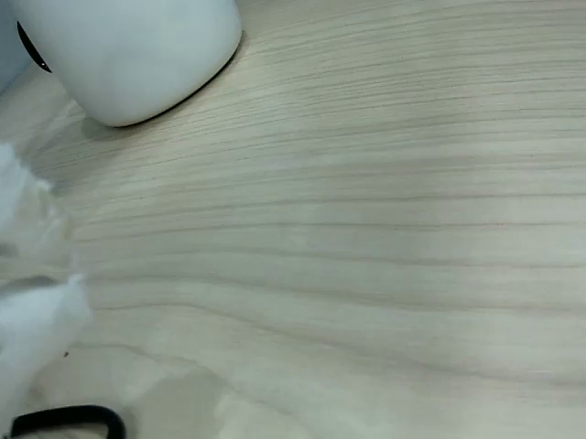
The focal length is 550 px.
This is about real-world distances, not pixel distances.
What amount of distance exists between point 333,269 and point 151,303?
0.112 feet

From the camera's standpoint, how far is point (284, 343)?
73mm

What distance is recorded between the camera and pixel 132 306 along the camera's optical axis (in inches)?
3.61

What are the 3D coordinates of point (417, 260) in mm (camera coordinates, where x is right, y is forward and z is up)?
(13, 73, -4)

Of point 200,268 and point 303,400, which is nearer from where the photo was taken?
point 303,400

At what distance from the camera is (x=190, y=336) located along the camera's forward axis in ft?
0.265

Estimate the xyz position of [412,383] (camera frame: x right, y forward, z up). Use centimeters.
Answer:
(1.1, 6.1, -1.8)

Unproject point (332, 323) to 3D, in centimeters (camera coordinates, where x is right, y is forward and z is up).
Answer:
(0.2, 7.1, -1.2)

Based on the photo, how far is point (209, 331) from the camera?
0.262 feet

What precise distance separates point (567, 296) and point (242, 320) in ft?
0.150

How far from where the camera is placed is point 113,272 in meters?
0.102

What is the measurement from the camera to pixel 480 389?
2.23 inches

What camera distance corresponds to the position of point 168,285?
3.59 inches

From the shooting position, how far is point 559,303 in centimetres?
5.9

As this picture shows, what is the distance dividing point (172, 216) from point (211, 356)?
38mm

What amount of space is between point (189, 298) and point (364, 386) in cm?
3.6

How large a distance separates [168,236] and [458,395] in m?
0.065

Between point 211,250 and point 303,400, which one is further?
point 211,250

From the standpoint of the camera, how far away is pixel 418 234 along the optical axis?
7.5 cm

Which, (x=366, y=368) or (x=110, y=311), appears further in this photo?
(x=110, y=311)
